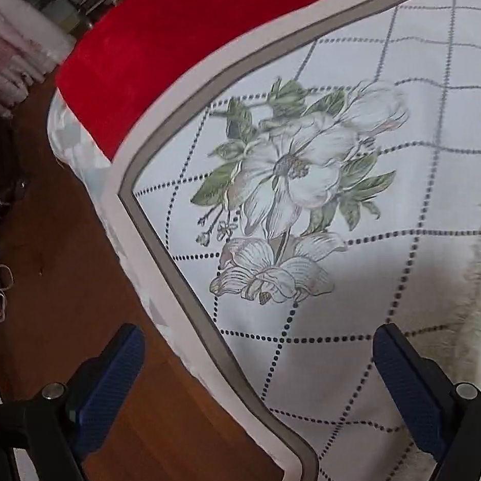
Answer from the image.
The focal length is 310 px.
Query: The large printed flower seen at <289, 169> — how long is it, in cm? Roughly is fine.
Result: It comes to about 9 cm.
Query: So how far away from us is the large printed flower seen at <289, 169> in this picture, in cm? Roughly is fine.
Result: Its depth is about 19 cm.
